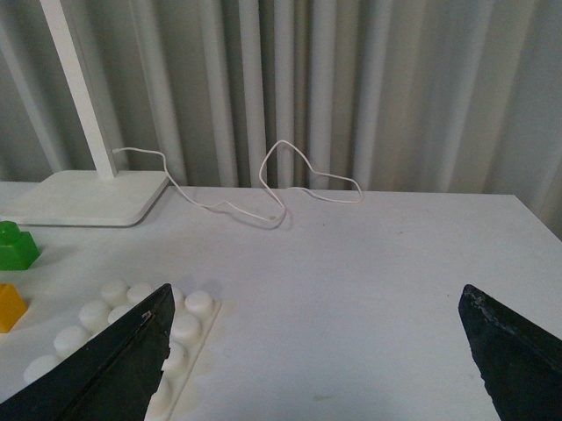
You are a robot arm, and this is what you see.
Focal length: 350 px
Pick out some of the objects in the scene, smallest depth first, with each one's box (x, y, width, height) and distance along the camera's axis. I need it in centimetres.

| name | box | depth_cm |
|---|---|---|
| orange block | [0, 284, 27, 49] | 35.1 |
| green block | [0, 221, 40, 49] | 41.6 |
| white stand | [0, 0, 168, 226] | 55.3 |

